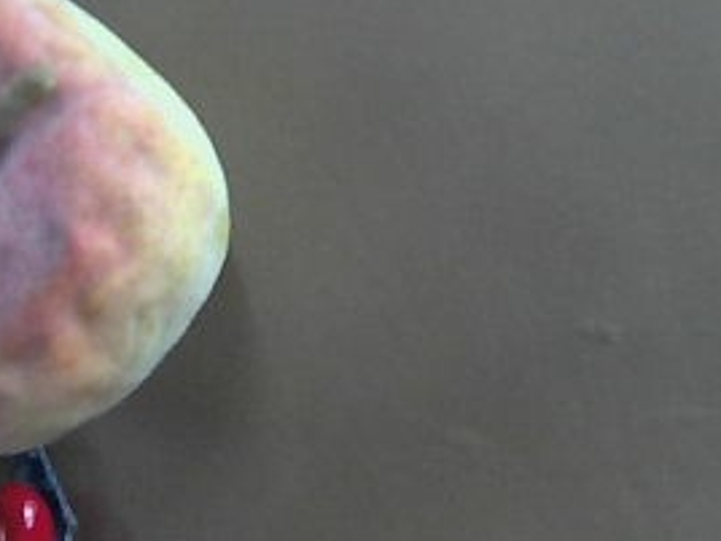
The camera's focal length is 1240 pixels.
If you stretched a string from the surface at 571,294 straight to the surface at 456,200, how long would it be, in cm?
2.7 cm

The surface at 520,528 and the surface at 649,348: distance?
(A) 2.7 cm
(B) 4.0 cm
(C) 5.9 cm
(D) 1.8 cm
B

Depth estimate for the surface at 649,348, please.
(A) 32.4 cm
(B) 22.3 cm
B

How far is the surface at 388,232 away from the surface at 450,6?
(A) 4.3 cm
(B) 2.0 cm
A

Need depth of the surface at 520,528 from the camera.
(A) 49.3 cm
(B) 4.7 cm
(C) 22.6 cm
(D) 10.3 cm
C

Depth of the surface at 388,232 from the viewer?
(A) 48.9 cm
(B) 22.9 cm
B

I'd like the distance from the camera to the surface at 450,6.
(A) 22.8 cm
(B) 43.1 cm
A

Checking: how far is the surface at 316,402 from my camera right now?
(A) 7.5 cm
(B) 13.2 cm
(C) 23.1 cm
C

